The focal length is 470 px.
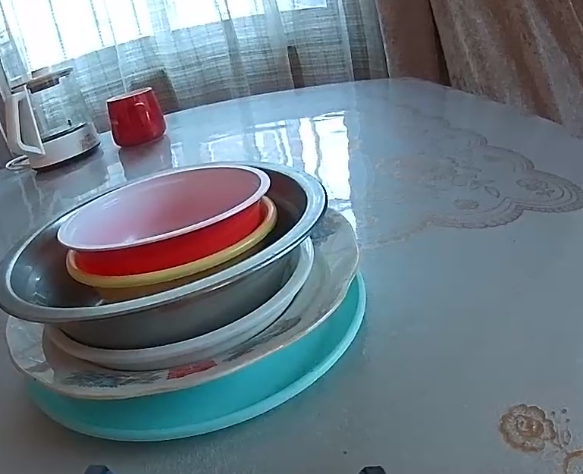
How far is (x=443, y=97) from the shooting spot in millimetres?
804

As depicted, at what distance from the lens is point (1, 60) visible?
1.053 meters

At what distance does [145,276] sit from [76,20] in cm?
120.2

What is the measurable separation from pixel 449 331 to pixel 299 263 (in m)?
0.088

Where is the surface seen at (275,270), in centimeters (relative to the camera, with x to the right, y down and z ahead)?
(-0.7, 1.5, 21.1)

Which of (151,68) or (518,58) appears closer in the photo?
(518,58)

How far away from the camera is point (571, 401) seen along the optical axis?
18.1 cm

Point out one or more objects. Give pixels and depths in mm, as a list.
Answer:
- plain white dish (169, 354): 182 mm

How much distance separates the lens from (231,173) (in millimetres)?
270

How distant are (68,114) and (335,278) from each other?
1148 mm

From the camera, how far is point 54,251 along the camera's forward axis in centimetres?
24.3

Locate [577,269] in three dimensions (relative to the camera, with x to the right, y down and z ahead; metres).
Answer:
(0.196, 0.010, 0.277)

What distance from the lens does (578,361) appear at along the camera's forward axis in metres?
0.202

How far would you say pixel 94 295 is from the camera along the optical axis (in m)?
0.211

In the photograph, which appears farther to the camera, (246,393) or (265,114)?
(265,114)

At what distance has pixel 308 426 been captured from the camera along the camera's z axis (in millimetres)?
188

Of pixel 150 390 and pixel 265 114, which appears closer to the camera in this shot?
pixel 150 390
